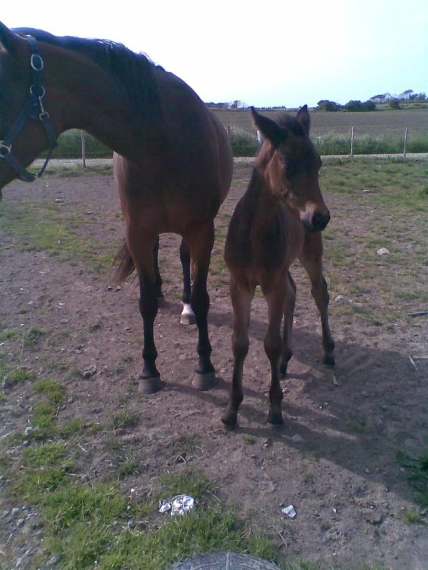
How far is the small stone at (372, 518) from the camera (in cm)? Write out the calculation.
Opposite edges: (361, 513), (381, 521)
Actual size ≈ 11.0 cm
Size in pixels = √((381 − 361)² + (521 − 513)²) = 22 px
Focal length ≈ 470 px
Distance = focal length × actual size ÷ size in pixels = 470 × 11.0 ÷ 22 = 235.0 cm
